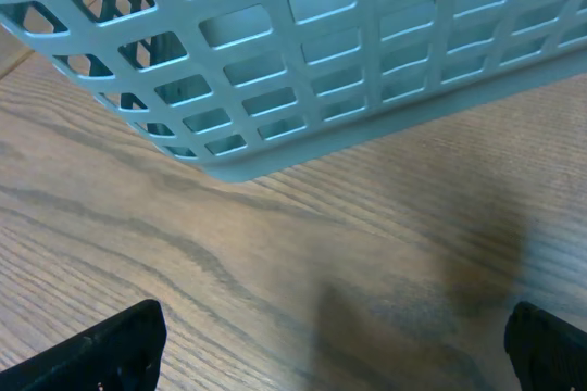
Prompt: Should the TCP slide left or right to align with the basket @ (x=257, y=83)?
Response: left

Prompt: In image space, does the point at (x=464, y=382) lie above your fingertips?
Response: no

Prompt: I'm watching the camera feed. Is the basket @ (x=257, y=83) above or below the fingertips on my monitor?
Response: above

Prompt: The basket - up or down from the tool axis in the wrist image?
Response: up

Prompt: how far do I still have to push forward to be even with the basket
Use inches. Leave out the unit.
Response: 3.8

